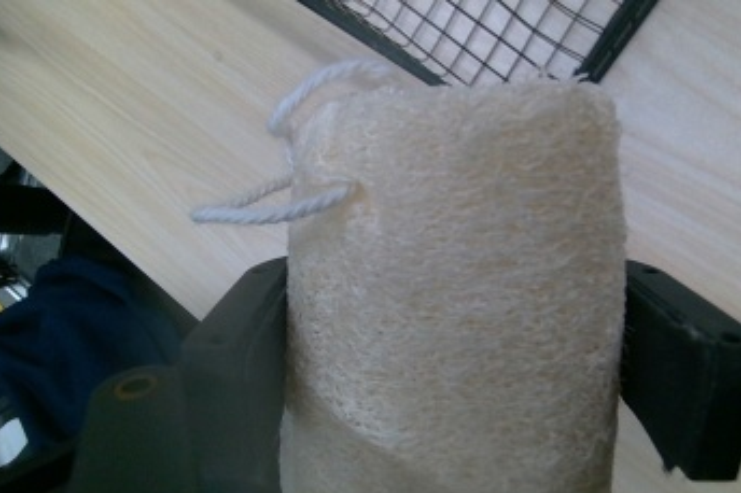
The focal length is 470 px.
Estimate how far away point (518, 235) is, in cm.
6.7
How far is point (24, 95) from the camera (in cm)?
33.1
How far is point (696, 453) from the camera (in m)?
0.070
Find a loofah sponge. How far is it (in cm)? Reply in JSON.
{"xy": [459, 274], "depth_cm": 6.8}
